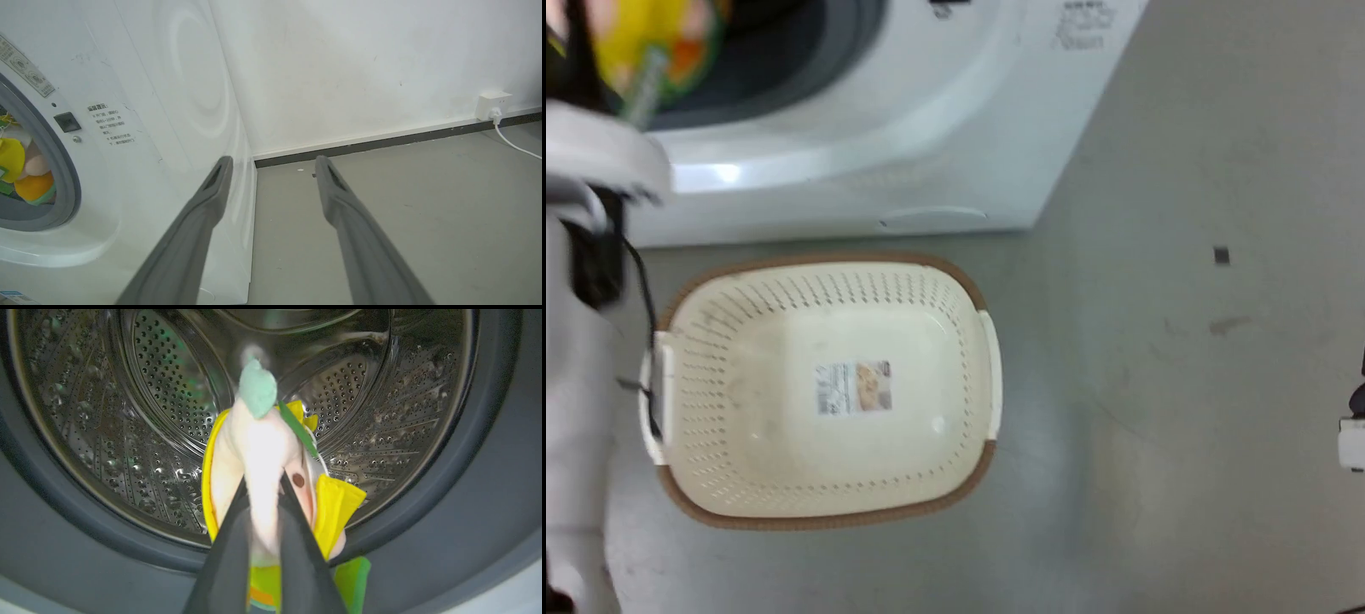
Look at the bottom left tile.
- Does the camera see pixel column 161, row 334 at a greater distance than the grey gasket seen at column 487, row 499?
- Yes
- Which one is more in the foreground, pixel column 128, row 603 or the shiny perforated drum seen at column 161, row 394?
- Pixel column 128, row 603
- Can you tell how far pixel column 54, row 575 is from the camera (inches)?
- About 5.2 in
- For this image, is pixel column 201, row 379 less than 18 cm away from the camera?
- No
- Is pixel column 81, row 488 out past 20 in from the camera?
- No
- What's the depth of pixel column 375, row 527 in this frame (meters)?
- About 0.183 m
